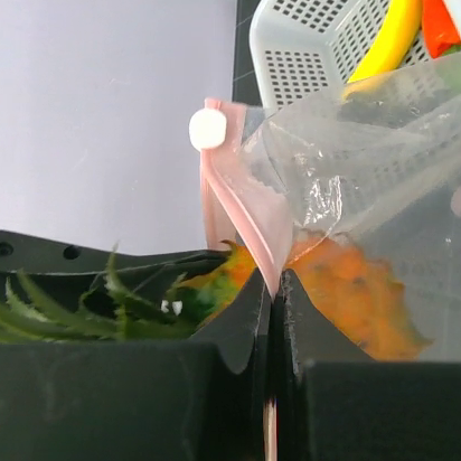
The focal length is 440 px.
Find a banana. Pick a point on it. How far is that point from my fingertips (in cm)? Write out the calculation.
Where the fingertips would meet: pixel (274, 271), depth ≈ 14.9 cm
Banana: pixel (401, 22), depth ≈ 45.3 cm
Ahead = object depth − fingertip depth = 45.3 − 14.9 = 30.4 cm
Right of the fingertips ≈ 12.6 cm
Down from the fingertips ≈ -22.2 cm
Straight-line distance = √(ahead² + right² + down²) = √(30.4² + 12.6² + (-22.2)²) = 39.7 cm
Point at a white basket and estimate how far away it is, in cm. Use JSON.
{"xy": [321, 11], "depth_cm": 57.0}
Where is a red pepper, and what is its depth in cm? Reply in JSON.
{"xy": [441, 35], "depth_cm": 39.7}
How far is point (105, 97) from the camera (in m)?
0.81
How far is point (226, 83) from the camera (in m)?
0.92
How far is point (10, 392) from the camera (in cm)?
3.1
